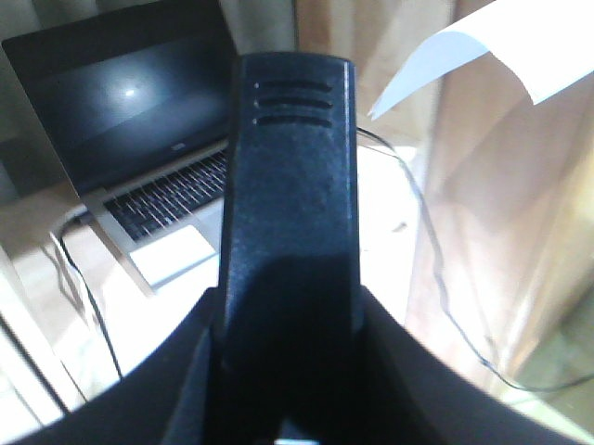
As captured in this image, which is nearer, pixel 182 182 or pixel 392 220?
pixel 182 182

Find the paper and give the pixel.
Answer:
(492, 47)

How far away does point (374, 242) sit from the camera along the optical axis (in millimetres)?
768

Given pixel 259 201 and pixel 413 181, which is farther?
pixel 413 181

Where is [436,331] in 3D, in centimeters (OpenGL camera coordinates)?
(34.9, -29.7, -103.9)

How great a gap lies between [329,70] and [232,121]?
26 mm

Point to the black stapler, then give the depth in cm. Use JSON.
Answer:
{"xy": [290, 213], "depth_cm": 9.8}

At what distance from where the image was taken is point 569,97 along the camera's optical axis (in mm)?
627

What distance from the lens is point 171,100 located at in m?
0.690

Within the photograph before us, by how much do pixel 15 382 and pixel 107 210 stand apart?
0.764ft

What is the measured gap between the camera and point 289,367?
0.080 meters

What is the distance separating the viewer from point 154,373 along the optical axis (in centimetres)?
7.5

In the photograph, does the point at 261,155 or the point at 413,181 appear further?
the point at 413,181

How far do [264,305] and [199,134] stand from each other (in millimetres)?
657

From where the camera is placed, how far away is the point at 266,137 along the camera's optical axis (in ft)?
0.342

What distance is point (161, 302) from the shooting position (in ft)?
1.662

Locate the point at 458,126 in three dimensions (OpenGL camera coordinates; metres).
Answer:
(0.301, 0.127, -0.784)

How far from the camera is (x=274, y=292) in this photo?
3.38 inches

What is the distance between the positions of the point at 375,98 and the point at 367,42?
0.091 meters
